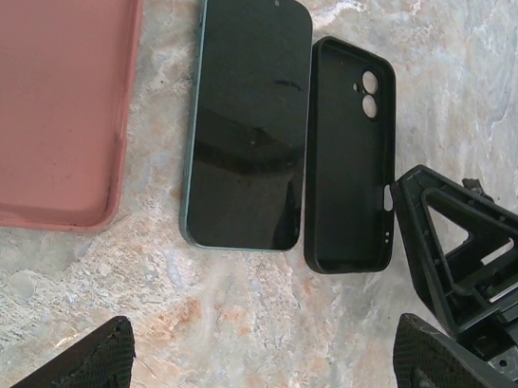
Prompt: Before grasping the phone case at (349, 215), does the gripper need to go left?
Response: no

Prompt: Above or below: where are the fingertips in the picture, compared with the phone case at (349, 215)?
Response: below

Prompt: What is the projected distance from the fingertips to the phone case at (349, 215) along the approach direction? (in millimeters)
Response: 148 mm

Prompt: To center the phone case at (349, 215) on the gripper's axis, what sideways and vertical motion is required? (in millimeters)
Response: right: 58 mm, then down: 45 mm

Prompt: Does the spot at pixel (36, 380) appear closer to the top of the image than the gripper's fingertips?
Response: no

